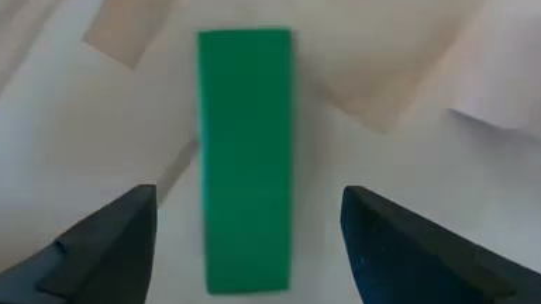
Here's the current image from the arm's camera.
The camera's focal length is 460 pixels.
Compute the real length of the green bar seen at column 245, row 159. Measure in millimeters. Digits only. 73
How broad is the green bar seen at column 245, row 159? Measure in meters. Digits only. 0.024
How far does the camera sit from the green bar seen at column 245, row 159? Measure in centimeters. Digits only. 12.0
